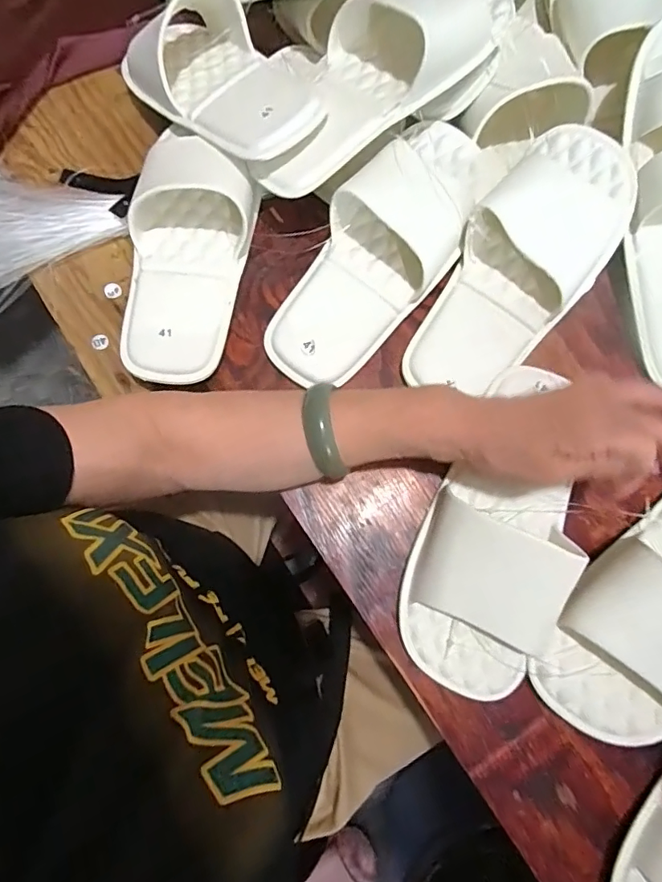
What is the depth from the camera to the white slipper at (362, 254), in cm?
39.0
